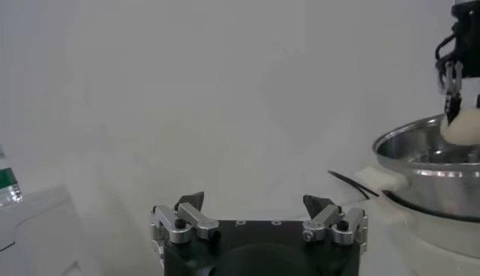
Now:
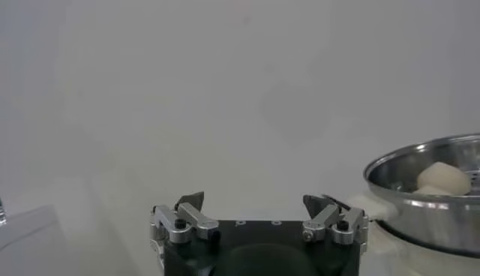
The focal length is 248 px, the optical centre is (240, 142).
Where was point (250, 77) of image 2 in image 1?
[257, 55]
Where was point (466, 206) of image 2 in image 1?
[476, 173]
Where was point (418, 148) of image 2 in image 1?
[429, 122]
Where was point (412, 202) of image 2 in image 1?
[422, 172]
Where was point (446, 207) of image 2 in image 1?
[455, 175]
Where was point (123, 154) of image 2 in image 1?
[132, 136]
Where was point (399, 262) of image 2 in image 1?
[407, 231]
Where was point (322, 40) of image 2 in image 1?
[329, 14]
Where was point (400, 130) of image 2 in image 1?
[410, 105]
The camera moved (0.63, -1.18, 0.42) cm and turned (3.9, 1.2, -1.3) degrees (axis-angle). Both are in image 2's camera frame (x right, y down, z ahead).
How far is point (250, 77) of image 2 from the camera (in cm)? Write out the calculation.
In image 1: (257, 55)
Lens distortion: small
Corrected for the turn = (257, 55) rotated by (-3.9, -1.2, 1.3) degrees = (253, 74)
Shift in x = 253 − 250 = 3 px, too small to triangulate
Depth ≈ 67.9 cm
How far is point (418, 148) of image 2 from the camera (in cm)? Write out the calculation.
In image 1: (429, 122)
Lens distortion: small
Corrected for the turn = (429, 122) rotated by (-3.9, -1.2, 1.3) degrees = (421, 143)
Shift in y = 143 − 148 = -5 px, too small to triangulate
Depth ≈ 49.8 cm
